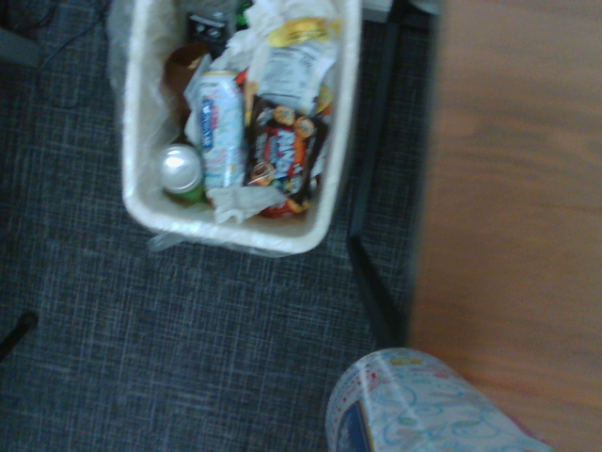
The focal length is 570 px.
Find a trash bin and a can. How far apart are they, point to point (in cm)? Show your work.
Trash bin: at (149, 129), depth: about 62.0 cm
Can: at (222, 105), depth: about 65.9 cm
Offset in the image plane: about 8.1 cm
Depth offset = 65.9 - 62.0 = 3.9 cm
Distance = sqrt(offset in the image plane^2 + depth offset^2) = sqrt(8.1^2 + 3.9^2) = 9.0 cm
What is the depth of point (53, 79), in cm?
100.5
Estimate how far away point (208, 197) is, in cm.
64.8
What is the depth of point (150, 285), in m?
1.015
